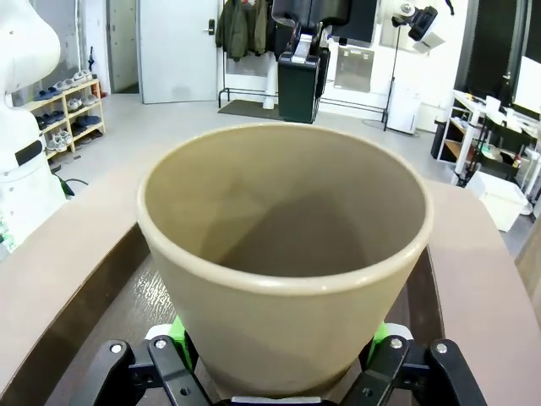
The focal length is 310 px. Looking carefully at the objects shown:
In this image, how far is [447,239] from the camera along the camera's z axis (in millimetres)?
335

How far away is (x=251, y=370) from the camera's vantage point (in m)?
0.079

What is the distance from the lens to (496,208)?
5.713 ft

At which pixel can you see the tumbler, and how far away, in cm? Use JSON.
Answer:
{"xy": [287, 253], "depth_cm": 14.5}

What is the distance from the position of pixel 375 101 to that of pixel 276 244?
3737mm

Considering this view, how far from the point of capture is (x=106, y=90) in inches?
165.63

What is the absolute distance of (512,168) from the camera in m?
1.824

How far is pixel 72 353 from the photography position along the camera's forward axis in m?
0.185

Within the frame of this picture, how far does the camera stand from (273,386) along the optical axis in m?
0.085

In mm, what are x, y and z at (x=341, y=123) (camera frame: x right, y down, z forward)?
(796, -1031, 3313)

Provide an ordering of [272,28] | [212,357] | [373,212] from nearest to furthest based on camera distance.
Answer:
[212,357]
[373,212]
[272,28]

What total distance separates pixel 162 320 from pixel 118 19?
5.244 meters

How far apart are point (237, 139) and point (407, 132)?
368.3 cm

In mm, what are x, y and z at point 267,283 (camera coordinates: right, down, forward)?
(-1, 13, 55)

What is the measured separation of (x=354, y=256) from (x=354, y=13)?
0.197 meters

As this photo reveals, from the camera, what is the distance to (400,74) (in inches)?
122.30

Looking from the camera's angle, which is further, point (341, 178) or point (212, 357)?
point (341, 178)

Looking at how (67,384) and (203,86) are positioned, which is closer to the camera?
(67,384)
